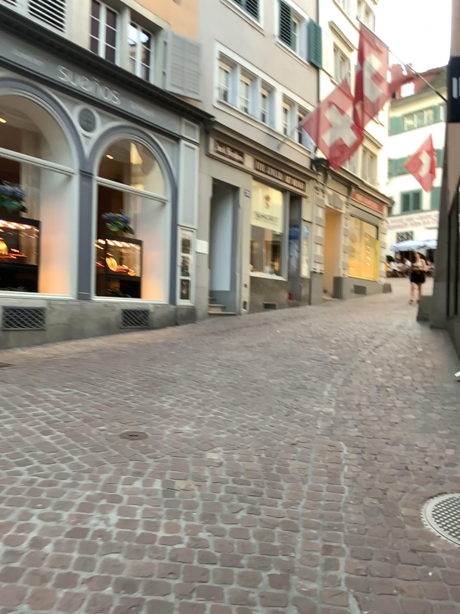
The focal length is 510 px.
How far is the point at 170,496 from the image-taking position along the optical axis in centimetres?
259

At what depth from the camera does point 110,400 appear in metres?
4.16

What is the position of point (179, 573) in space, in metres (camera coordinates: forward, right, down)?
(2.00, -0.19, 1.07)

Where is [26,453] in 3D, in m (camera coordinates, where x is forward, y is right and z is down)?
(2.97, -1.18, 0.89)

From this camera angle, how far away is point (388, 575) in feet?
6.75

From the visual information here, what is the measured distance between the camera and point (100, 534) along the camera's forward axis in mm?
2201

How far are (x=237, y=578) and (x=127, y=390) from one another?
2.67 meters

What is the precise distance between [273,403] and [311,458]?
122cm

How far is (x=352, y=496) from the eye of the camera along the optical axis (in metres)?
2.74

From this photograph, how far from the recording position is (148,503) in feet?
8.20

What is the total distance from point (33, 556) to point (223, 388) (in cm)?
291

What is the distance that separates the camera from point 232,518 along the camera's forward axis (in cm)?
244

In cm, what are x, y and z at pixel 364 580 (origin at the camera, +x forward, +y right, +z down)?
(203, 54, 111)

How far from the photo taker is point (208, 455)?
3.16 meters

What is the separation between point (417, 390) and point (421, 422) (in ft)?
3.07

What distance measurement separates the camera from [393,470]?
3.08 m
